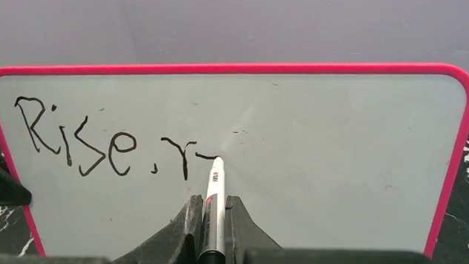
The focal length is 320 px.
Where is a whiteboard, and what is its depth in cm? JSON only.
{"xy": [337, 137], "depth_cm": 22.0}
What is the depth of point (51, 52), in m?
0.733
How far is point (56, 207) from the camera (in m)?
0.285
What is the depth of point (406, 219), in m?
0.238
